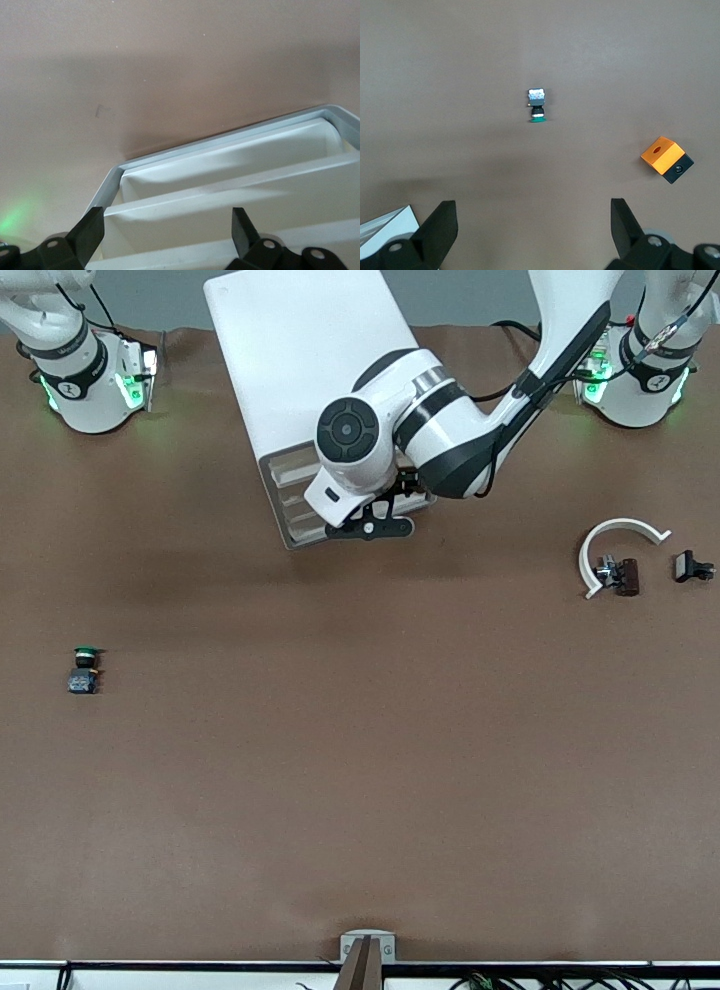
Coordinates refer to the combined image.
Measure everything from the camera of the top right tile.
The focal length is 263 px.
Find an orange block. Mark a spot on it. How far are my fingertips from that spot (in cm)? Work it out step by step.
Where the fingertips would meet: at (534, 203), depth ≈ 16.4 cm
Orange block: at (667, 159), depth ≈ 57.2 cm
Forward = object depth − fingertip depth = 57.2 − 16.4 = 40.8 cm
Right of the fingertips ≈ 26.5 cm
Down from the fingertips ≈ 5.1 cm
Distance = √(forward² + right² + down²) = √(40.8² + 26.5² + 5.1²) = 48.9 cm
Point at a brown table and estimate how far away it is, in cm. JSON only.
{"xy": [434, 46], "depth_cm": 61.9}
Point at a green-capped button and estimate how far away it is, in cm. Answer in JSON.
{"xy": [536, 107], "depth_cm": 61.5}
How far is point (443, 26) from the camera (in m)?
0.61
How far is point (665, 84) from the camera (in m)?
0.63
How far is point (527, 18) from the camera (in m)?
0.61
